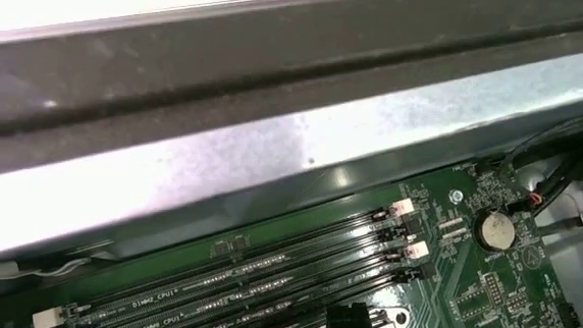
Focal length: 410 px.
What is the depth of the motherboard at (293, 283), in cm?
19.7
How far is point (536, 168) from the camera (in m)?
0.254
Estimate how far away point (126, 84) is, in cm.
3.8
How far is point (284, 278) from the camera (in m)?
0.181
